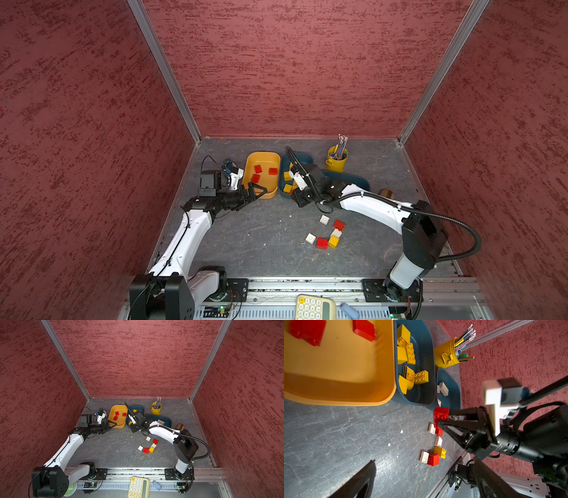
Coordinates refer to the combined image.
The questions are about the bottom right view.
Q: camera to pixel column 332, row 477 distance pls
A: 17.1 centimetres
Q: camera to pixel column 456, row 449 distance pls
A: 60.9 centimetres
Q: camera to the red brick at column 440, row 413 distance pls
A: 21.8 centimetres
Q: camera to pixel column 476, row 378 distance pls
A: 77.5 centimetres
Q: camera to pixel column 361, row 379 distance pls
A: 21.5 centimetres
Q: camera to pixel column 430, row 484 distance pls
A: 38.8 centimetres
